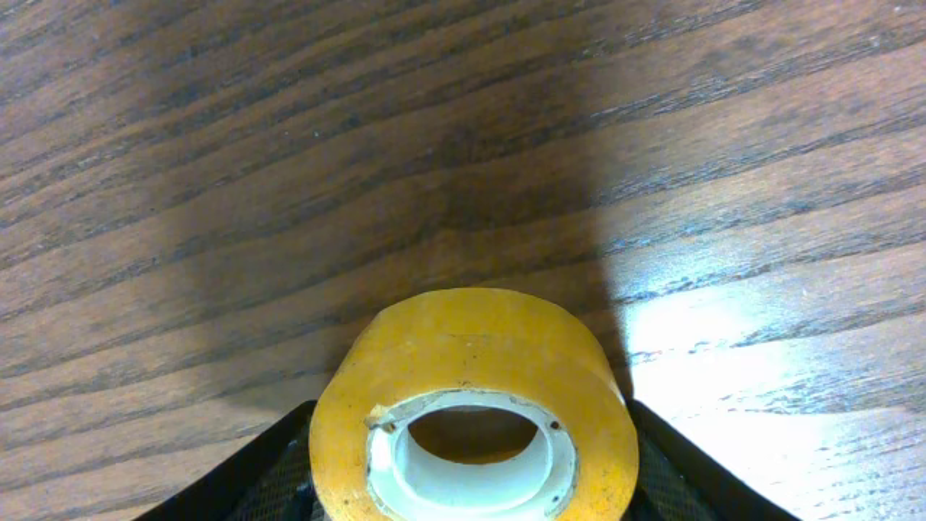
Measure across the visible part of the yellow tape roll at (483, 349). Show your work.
Real size ≈ 4.9 cm
Edge pixels: (318, 404), (622, 403)
Size in pixels = √((622 − 318)² + (404 − 403)²) = 304 px
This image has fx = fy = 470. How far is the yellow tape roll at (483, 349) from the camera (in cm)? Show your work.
Distance from the camera = focal length × real size ÷ size in pixels = 470 × 4.9 ÷ 304 = 7.6 cm
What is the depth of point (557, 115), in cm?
7.7
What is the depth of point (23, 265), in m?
0.09
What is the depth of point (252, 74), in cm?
7.8
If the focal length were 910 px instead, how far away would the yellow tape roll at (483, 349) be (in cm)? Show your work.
Distance from the camera = focal length × real size ÷ size in pixels = 910 × 4.9 ÷ 304 = 14.7 cm
